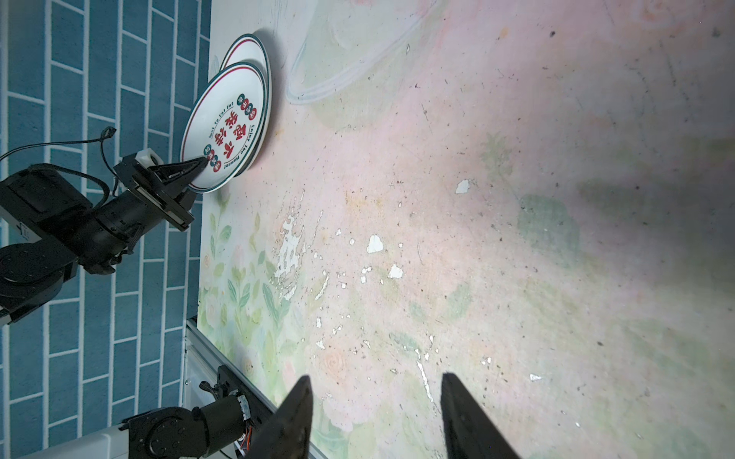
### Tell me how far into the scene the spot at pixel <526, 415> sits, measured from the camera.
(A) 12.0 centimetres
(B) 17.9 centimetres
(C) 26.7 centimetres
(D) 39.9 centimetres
B

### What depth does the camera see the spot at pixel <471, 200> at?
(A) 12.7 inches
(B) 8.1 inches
B

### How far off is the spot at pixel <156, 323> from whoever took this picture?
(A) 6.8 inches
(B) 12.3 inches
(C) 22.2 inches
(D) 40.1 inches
C

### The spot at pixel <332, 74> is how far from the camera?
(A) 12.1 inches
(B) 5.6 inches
A

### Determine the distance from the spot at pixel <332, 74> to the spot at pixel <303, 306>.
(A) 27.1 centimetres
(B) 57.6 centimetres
A

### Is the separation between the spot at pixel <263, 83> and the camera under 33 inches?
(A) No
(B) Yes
B

